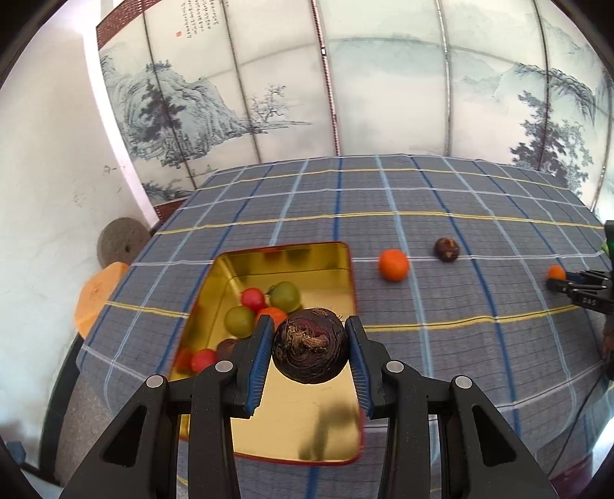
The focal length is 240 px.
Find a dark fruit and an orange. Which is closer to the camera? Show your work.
Dark fruit: pixel (312, 342), depth ≈ 9.2 cm
Orange: pixel (393, 260), depth ≈ 27.1 cm
Comparison: 9.2 < 27.1
Closer to the camera: dark fruit
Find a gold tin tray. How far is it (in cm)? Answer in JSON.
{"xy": [299, 423], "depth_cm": 18.1}
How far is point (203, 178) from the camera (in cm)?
133.2
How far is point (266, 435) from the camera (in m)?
0.174
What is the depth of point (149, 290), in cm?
35.0
